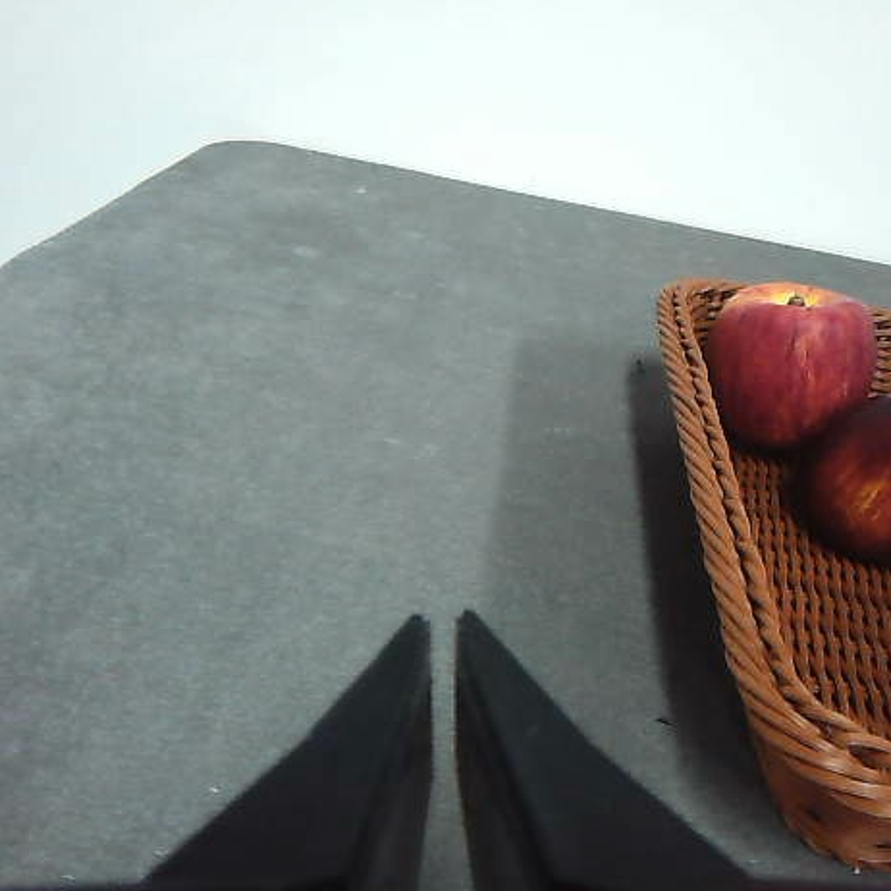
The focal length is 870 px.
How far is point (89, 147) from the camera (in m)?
0.726
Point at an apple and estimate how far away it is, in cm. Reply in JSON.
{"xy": [791, 346], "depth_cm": 35.9}
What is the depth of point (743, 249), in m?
0.681
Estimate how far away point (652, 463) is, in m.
0.396
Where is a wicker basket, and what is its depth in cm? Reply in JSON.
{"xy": [839, 645], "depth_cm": 30.0}
